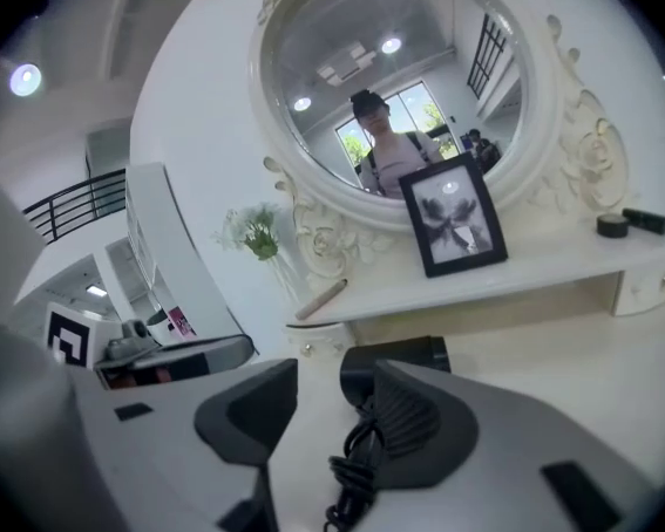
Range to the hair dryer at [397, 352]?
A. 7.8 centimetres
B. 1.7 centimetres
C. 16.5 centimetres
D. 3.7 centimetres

C

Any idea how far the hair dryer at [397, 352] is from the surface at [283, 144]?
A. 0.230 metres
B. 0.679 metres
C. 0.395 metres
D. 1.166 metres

C

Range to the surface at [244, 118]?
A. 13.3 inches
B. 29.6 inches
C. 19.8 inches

A

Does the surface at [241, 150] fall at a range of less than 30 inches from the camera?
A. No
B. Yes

B

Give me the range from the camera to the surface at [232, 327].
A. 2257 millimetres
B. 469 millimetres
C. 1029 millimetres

C

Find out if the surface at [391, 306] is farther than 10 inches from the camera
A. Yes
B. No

B

